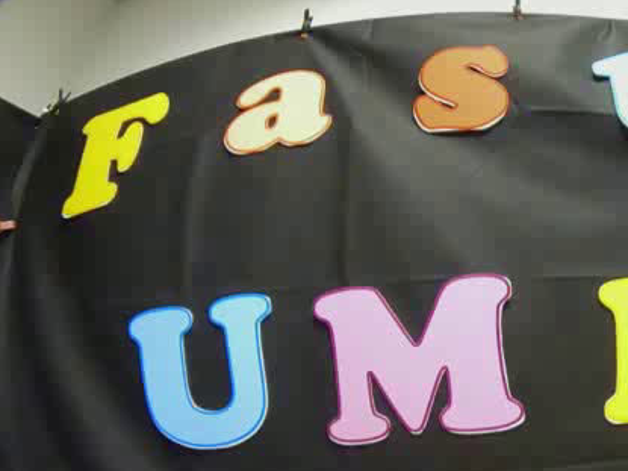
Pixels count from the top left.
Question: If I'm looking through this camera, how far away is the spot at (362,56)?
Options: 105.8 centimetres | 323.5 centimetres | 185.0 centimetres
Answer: 105.8 centimetres

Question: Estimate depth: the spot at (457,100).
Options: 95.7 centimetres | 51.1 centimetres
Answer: 95.7 centimetres

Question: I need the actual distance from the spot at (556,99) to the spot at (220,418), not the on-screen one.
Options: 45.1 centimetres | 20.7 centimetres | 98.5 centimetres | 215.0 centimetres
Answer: 98.5 centimetres

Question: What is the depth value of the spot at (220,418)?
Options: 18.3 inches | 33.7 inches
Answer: 33.7 inches

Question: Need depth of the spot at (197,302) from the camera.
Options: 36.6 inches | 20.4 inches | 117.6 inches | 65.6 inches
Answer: 36.6 inches

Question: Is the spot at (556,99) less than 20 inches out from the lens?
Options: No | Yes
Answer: No

